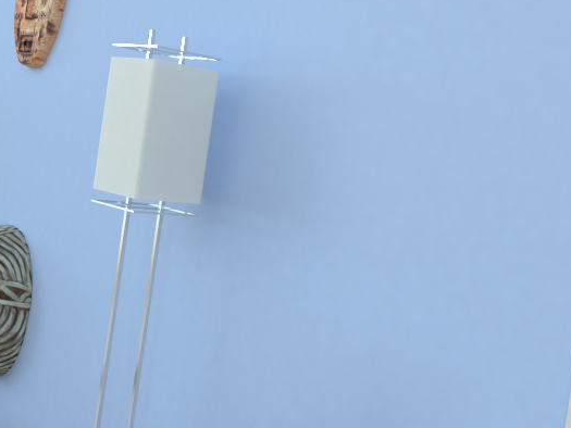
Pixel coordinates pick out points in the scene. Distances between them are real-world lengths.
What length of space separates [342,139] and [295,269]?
0.30 metres

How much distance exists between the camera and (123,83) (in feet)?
6.91

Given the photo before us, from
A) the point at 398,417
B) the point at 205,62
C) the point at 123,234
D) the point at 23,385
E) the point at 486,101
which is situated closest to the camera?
the point at 486,101

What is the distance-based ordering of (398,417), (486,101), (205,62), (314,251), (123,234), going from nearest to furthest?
1. (486,101)
2. (398,417)
3. (314,251)
4. (123,234)
5. (205,62)

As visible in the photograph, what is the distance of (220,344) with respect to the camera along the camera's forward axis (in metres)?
2.20

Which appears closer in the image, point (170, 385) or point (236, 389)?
point (236, 389)

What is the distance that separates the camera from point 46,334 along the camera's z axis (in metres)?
2.78

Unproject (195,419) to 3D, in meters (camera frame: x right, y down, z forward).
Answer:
(-0.21, 0.47, 2.25)

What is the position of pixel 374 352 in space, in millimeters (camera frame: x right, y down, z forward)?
(170, 264, 1864)

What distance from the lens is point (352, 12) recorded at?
6.40 ft

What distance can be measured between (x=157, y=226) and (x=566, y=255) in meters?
0.98

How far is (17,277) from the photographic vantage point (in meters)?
2.83

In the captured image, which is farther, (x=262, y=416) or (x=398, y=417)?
(x=262, y=416)

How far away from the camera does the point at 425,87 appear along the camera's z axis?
1.80 meters

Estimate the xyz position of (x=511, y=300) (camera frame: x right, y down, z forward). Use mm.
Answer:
(382, 145, 1645)

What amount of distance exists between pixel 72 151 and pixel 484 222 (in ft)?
4.68

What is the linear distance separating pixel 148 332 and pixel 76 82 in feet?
2.61

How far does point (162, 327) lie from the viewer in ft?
7.77

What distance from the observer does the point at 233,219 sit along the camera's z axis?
2.19 meters

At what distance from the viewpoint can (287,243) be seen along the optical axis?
2.06m

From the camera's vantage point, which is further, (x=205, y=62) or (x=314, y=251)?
(x=205, y=62)

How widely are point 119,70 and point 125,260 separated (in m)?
0.58

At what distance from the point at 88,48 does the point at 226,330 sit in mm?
993
